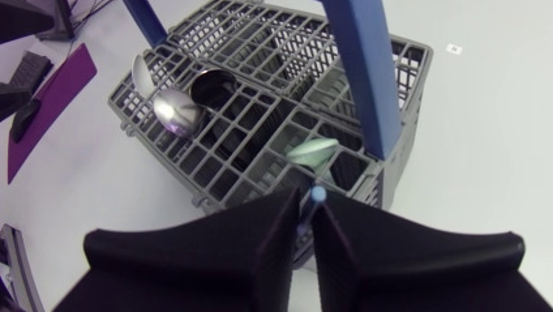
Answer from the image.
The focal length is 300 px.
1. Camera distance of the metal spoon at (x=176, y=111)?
The depth is 0.168 meters.
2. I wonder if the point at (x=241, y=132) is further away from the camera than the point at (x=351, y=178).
yep
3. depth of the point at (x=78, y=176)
0.382 meters from the camera.
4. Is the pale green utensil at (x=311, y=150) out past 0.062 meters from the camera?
yep
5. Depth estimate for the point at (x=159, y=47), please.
0.234 meters from the camera.
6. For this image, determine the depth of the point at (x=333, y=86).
Somewhere near 0.162 meters.
